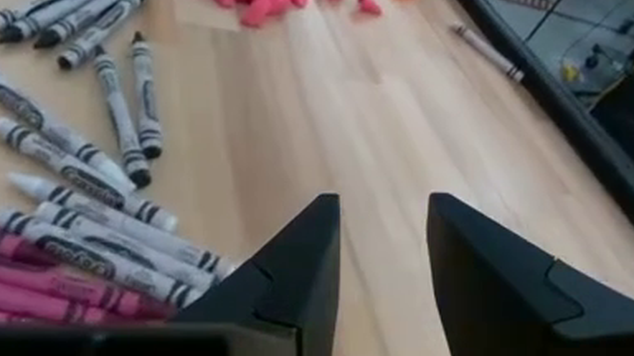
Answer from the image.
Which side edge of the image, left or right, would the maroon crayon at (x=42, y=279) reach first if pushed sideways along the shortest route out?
left
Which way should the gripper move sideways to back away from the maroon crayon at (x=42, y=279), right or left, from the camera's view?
right
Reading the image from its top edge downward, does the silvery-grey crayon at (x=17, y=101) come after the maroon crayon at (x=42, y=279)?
no
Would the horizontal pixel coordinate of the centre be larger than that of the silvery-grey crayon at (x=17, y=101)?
yes
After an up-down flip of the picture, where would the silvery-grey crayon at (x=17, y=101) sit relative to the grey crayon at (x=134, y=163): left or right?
left
